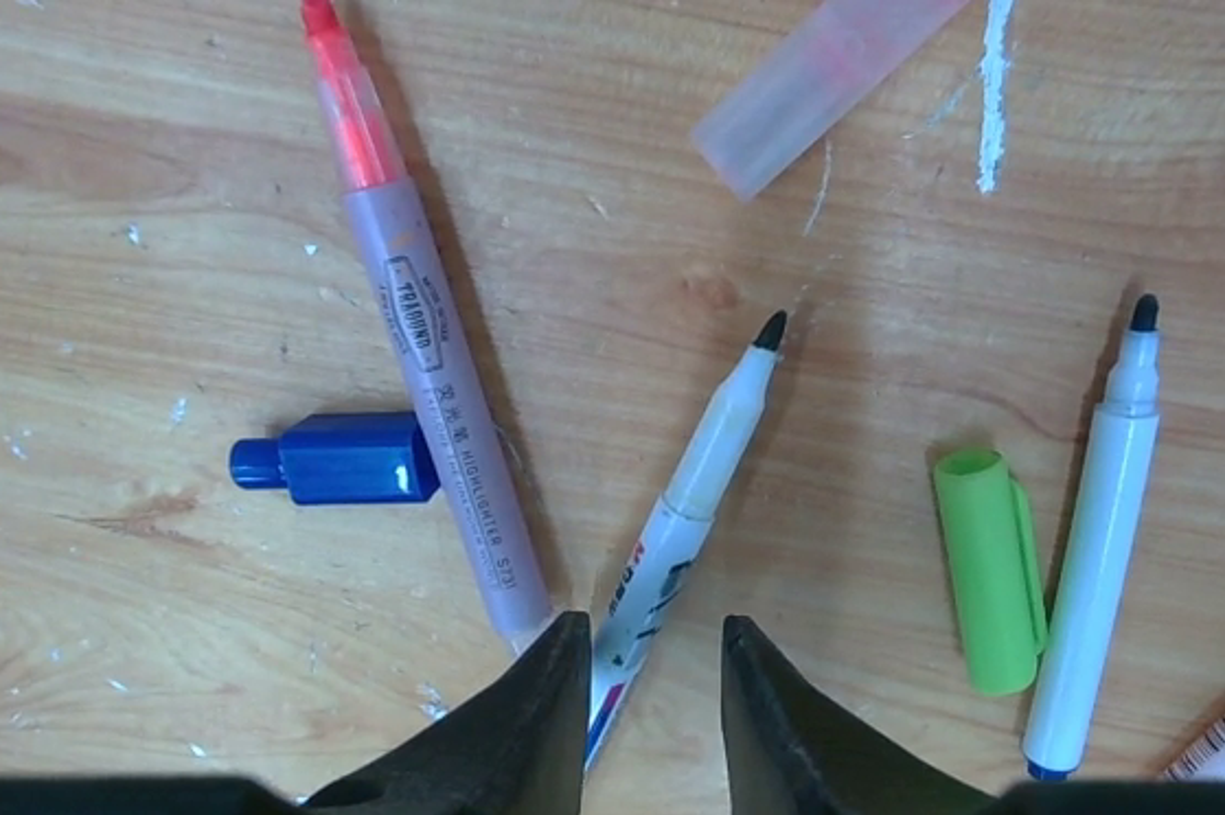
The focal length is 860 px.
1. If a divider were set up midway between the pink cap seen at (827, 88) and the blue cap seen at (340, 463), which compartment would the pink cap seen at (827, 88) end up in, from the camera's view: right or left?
right
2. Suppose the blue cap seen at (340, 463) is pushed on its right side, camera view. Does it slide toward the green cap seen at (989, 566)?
no
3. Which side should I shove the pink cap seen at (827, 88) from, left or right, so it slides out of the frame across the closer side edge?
left
